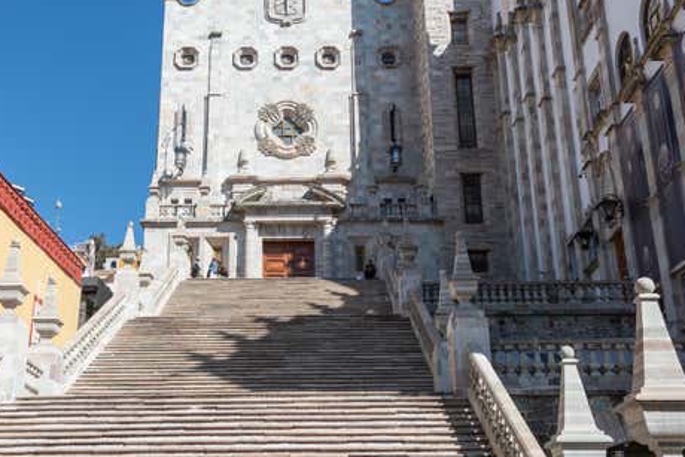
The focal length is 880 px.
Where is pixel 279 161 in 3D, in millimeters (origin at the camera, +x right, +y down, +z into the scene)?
(-2670, -2822, 36741)

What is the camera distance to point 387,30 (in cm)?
3973

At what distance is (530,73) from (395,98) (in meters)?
7.94

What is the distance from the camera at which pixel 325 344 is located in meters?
18.0

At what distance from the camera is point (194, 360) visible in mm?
17018

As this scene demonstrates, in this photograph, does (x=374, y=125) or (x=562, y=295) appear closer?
(x=562, y=295)

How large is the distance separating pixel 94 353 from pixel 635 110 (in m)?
14.5

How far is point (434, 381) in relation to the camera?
599 inches

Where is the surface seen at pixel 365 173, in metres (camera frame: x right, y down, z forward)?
(0.96, -2.32, 36.88)

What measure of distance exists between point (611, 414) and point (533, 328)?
6.82 meters

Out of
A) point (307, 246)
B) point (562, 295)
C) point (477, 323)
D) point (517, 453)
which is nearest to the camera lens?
point (517, 453)

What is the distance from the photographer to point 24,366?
1439cm

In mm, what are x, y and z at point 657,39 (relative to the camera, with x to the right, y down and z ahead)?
(7250, -4370, 20653)

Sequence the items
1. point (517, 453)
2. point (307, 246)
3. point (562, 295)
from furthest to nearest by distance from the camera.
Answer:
point (307, 246) → point (562, 295) → point (517, 453)

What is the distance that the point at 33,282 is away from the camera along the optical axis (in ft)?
77.2

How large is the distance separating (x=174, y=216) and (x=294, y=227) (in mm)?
4565

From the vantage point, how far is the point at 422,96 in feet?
123

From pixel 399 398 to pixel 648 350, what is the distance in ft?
23.5

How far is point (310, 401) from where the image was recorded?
13.5 m

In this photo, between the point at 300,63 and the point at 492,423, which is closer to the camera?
the point at 492,423

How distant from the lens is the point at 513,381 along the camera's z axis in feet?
46.2

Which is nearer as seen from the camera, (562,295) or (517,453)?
(517,453)

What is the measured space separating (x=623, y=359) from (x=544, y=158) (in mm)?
16091
